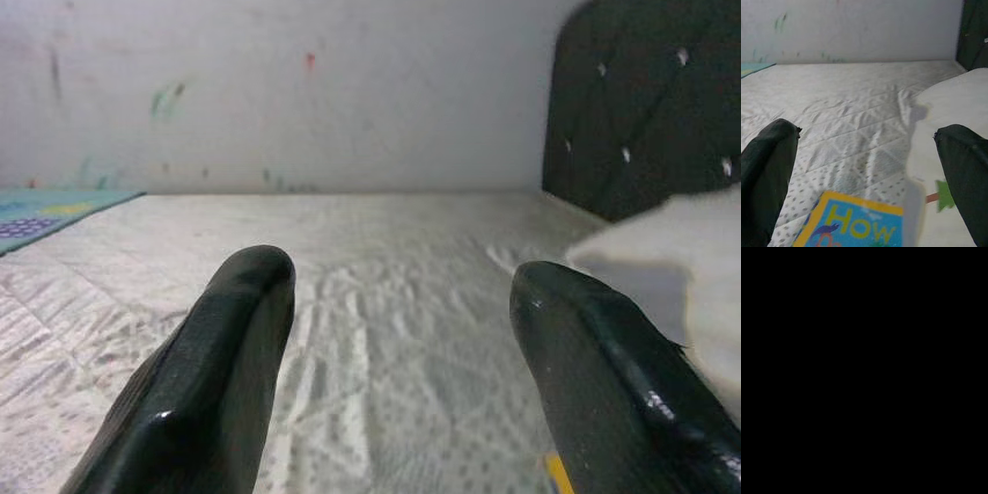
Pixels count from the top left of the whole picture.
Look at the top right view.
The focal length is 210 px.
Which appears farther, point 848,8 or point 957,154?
point 848,8

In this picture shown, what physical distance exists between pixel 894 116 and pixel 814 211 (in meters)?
0.400

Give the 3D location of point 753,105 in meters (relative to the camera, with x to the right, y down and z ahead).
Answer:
(-0.434, -0.069, 0.793)

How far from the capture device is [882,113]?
0.689 m

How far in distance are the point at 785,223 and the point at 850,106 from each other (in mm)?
468

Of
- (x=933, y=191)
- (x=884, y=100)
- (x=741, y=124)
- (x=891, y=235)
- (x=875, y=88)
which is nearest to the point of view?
(x=933, y=191)

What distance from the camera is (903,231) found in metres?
0.315

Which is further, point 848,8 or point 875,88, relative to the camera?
point 848,8

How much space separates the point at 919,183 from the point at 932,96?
22.6 cm

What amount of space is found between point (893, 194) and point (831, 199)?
115mm

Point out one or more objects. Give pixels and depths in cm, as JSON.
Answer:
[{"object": "book", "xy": [857, 226], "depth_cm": 33.4}]

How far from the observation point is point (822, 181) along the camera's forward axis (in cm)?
42.4

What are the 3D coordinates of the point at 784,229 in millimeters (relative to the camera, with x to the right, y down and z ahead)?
(-129, 170, 329)

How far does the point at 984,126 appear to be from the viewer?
10.94 inches

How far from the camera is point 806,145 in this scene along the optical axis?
1.759ft

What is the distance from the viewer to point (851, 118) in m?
0.662

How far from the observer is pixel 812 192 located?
1.305 ft

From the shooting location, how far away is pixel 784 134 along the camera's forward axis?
0.271 feet
